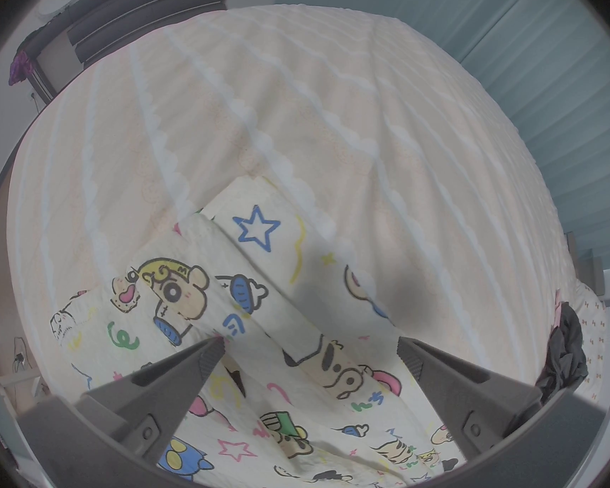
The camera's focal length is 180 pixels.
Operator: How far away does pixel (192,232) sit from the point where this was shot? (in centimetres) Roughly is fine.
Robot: approx. 9 centimetres
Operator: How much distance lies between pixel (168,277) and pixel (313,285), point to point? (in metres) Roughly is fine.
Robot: approx. 0.08 metres
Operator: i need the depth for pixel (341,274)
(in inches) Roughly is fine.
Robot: approx. 4 inches
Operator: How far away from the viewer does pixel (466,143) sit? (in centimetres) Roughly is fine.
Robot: approx. 21 centimetres
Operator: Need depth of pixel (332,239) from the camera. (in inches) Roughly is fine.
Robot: approx. 5 inches
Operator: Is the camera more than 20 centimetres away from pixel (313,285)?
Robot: no
